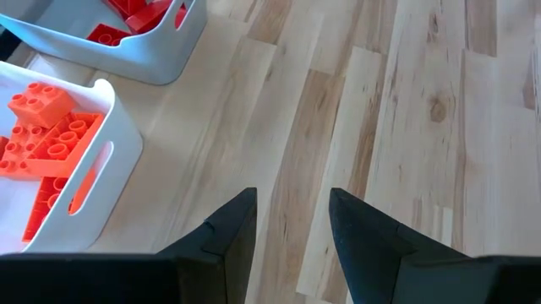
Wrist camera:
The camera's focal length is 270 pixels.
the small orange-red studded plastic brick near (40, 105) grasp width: 4.4 cm
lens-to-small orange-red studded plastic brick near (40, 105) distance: 22.4 cm
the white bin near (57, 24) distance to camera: 30.6 cm
